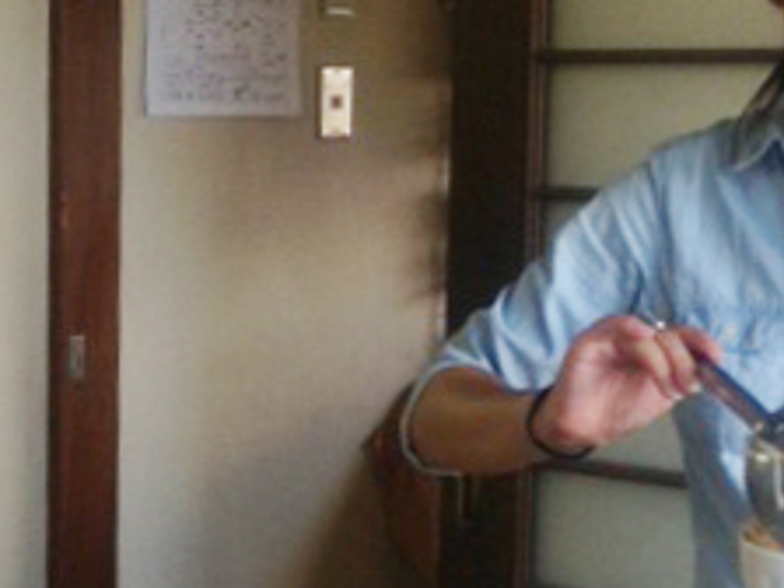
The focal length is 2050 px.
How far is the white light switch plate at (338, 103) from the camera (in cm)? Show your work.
Edge pixels: (336, 64), (336, 141)
Real size ≈ 14.8 cm
Size in the image = 141 − 64 = 77 px
Distance = focal length × real size / size in the image = 2050 × 14.8 / 77 = 394.0 cm
